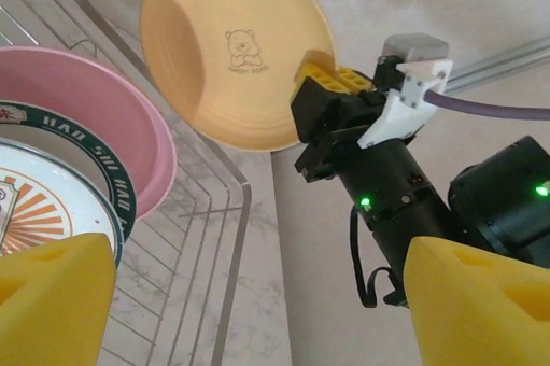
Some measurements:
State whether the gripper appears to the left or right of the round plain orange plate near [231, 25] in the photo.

right

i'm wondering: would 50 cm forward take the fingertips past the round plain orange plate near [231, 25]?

Yes

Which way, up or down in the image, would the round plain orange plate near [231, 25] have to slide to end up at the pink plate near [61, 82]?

down

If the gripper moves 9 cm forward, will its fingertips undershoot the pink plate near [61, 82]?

Yes

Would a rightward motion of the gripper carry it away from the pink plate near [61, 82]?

Yes

